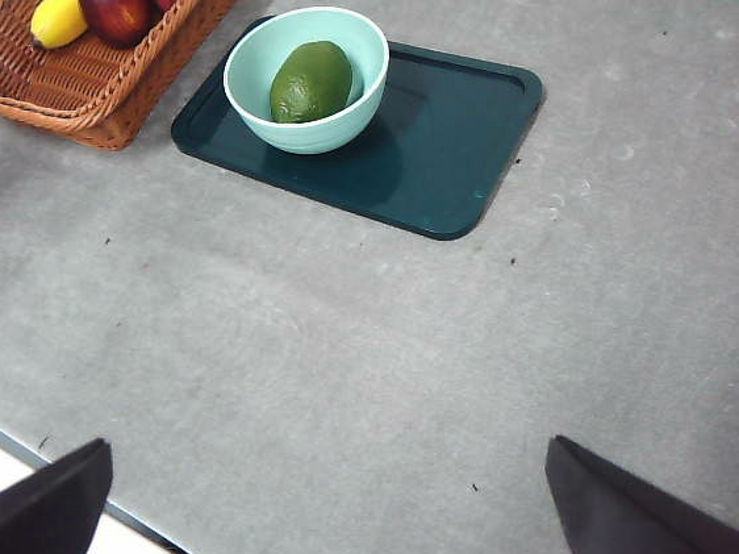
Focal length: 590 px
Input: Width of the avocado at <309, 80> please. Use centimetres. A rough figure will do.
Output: 6 cm.
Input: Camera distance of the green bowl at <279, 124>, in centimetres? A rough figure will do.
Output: 40 cm.
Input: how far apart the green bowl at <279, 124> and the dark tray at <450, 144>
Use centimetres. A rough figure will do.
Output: 13 cm.
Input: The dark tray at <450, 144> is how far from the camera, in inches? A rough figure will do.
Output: 18 in.
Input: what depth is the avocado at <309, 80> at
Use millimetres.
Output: 419 mm.
